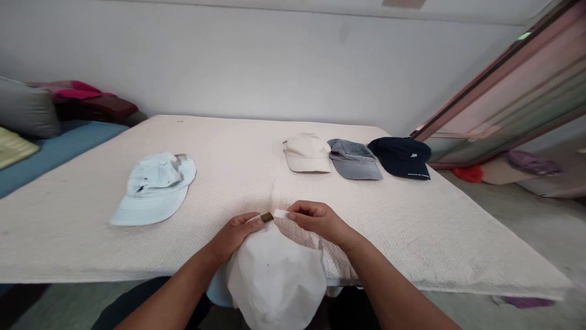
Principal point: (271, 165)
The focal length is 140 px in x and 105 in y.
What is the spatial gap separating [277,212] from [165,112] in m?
0.951

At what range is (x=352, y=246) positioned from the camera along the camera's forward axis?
0.217 m

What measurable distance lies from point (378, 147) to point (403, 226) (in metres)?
0.384

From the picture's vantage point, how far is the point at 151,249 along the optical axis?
0.298 metres

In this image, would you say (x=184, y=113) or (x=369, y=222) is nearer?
(x=369, y=222)

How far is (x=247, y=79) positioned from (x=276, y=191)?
2.370 ft

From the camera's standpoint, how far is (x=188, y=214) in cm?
36.0

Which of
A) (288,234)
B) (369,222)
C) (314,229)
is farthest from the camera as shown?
(369,222)

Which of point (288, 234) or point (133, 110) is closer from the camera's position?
point (288, 234)

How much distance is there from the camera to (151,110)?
82.9 centimetres

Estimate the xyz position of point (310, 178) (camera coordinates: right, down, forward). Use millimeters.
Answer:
(128, 57, 476)

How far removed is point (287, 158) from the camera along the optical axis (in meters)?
0.539

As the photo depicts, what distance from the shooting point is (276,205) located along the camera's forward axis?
0.392 metres

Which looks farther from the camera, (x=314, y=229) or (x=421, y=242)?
(x=421, y=242)

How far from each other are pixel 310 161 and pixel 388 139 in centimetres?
36.3

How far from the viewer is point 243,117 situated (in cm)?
75.0

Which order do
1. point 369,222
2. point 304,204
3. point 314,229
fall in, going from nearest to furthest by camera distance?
point 314,229 → point 304,204 → point 369,222

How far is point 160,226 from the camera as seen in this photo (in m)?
0.336

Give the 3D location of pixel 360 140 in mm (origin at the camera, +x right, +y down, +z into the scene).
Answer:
(412, -157, 676)

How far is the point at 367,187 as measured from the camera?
1.509 feet

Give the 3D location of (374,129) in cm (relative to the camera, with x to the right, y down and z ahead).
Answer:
(54.2, -25.1, 76.3)

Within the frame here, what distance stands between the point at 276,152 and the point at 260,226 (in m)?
0.392

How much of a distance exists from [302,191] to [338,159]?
0.226 metres
